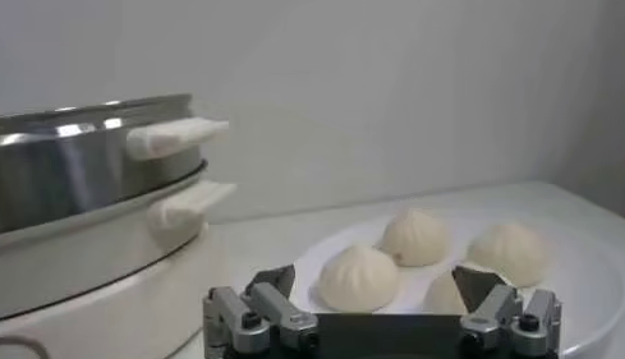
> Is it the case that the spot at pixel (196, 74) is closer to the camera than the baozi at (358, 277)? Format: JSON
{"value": false}
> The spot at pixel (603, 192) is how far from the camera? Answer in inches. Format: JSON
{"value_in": 28.4}
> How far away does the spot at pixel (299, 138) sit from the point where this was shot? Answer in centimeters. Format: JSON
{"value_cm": 67.2}
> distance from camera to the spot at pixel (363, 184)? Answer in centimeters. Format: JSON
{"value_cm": 69.5}
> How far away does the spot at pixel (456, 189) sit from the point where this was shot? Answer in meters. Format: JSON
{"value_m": 0.704}
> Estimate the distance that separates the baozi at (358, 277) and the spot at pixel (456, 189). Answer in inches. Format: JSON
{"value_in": 15.0}
